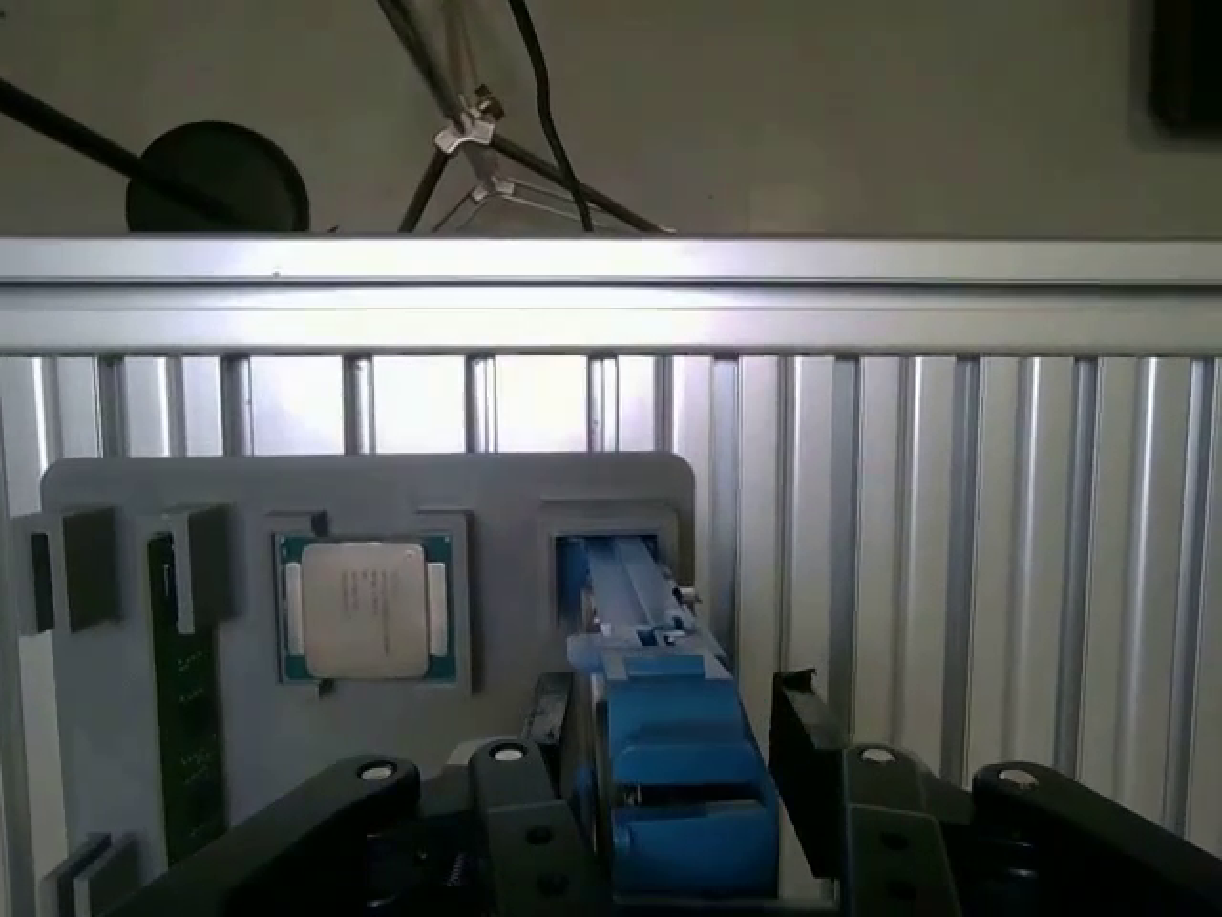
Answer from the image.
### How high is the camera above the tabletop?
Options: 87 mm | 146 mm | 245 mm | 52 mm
245 mm

